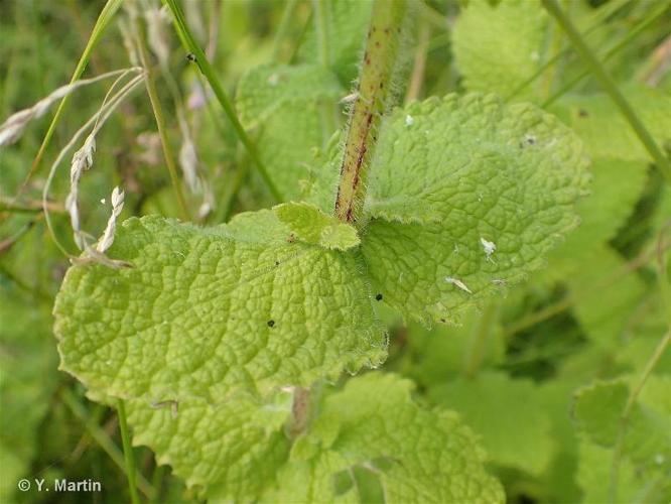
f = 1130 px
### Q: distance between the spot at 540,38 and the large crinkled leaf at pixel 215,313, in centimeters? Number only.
10.0

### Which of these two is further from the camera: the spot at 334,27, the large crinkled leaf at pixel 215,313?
spot at 334,27

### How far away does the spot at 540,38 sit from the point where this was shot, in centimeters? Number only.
21.2

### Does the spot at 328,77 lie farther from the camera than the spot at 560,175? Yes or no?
Yes.

